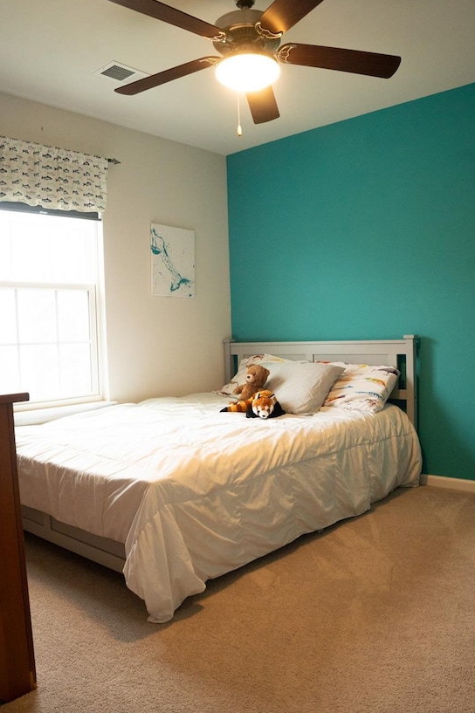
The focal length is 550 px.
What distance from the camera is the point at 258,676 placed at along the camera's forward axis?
176 centimetres

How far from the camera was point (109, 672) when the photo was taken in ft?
5.94

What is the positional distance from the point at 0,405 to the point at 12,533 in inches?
15.9

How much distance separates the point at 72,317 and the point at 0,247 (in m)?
0.65

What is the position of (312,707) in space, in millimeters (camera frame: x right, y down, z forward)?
(220, 1034, 1597)

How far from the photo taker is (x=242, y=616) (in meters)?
2.13

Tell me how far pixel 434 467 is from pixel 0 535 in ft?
9.55

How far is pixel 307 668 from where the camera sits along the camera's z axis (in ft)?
5.87

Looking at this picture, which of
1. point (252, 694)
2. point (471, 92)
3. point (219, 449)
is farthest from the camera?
point (471, 92)

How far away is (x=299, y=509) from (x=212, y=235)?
9.02 ft

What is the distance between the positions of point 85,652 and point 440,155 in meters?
3.43

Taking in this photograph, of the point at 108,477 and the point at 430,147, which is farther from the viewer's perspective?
the point at 430,147

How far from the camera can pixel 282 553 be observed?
2.70m

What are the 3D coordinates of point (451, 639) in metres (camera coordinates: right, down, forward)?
(0.76, 1.01, 1.92)

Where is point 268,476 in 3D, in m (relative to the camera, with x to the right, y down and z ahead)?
(0.15, 0.56, 2.57)

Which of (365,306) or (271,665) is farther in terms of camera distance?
(365,306)

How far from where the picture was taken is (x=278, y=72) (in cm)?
238

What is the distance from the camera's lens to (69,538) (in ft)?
8.57

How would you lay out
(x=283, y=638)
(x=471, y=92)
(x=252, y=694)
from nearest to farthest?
(x=252, y=694) < (x=283, y=638) < (x=471, y=92)

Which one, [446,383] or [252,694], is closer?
[252,694]

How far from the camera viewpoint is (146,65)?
3119 millimetres

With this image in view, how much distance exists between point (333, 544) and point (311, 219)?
99.4 inches

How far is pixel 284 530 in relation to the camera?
2652 mm
